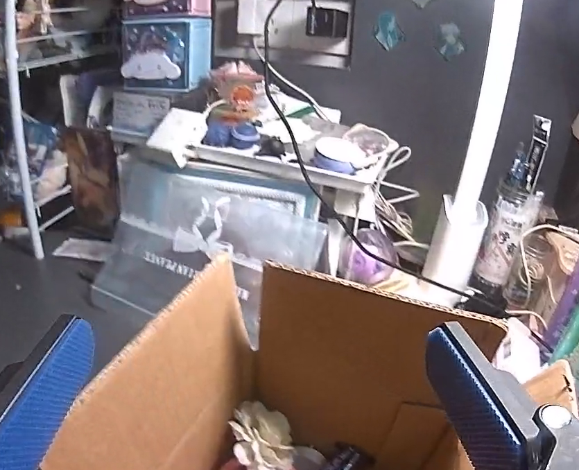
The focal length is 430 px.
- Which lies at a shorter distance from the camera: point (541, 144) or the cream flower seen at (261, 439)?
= cream flower seen at (261, 439)
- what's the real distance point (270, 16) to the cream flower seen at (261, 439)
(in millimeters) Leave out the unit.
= 516
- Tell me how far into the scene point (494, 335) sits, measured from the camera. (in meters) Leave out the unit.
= 0.189
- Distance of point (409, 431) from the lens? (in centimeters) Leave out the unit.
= 23.5
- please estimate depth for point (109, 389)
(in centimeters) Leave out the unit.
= 14.4
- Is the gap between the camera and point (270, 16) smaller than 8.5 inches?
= nope
